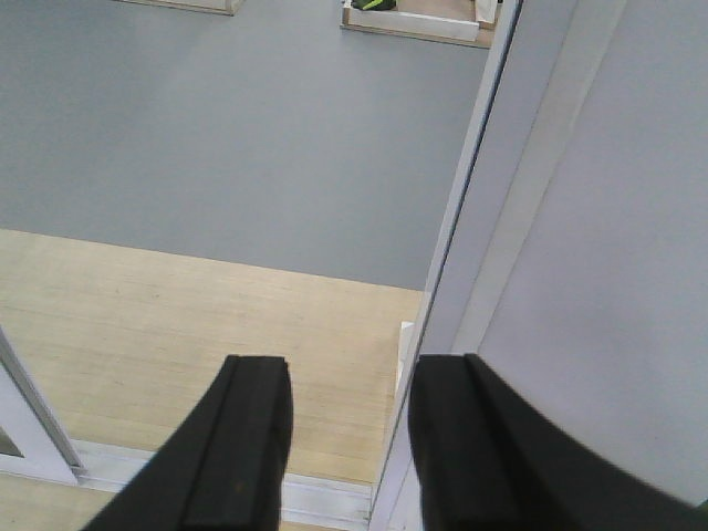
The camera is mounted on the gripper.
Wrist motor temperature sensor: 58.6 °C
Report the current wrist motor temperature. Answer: The wrist motor temperature is 58.6 °C.
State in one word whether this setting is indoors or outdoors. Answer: Indoors
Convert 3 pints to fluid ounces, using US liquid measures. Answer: 48 US fluid ounces
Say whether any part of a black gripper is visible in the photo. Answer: Yes, two black gripper fingers are visible at the bottom.
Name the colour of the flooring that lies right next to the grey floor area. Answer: light wood colour
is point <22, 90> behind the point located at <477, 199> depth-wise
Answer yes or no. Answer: Yes.
